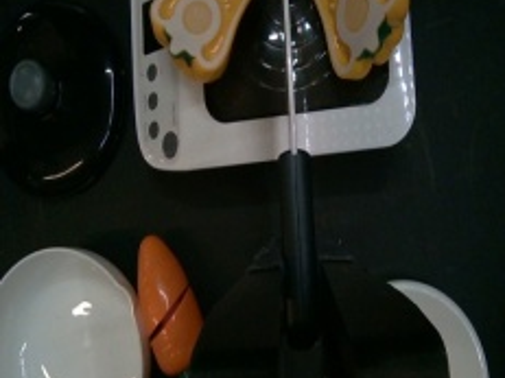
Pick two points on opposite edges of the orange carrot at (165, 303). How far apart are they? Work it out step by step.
True size ≈ 3.3 cm
Edge pixels: (140, 310), (193, 297)
Apparent size = sqrt((193 - 140)^2 + (310 - 297)^2) = 55 px
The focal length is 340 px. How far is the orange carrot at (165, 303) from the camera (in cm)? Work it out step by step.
Distance from the camera = focal length * true size / apparent size = 340 * 3.3 / 55 = 20.4 cm
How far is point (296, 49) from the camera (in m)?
0.215
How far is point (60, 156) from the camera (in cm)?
23.0
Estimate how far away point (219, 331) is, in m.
0.079
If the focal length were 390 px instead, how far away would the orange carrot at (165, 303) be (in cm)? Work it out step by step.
Distance from the camera = focal length * true size / apparent size = 390 * 3.3 / 55 = 23.4 cm
